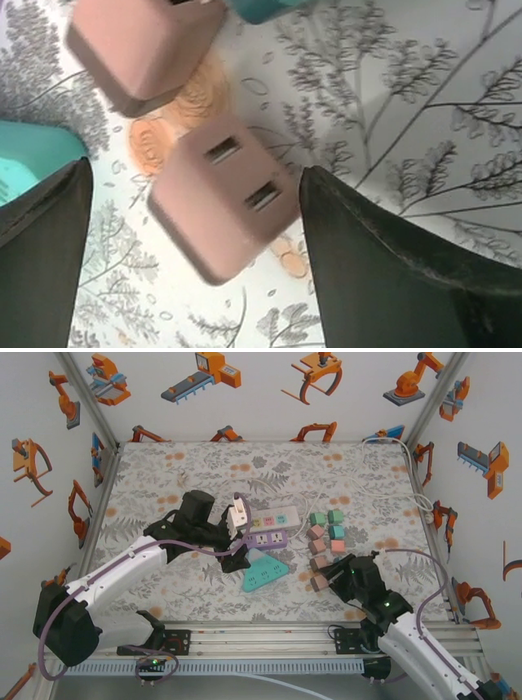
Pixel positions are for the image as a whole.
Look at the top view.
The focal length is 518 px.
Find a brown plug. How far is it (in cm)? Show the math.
Location: (224, 214)
Edges: (172, 147), (266, 246)
Size in the image = √((266 − 172)² + (246 − 147)²) = 137 px
Physical size ≈ 4.0 cm
Depth = focal length × physical size ÷ size in the image = 518 × 4.0 ÷ 137 = 15.1 cm
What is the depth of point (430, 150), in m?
0.130
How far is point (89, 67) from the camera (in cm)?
17.5
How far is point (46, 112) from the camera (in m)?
0.270
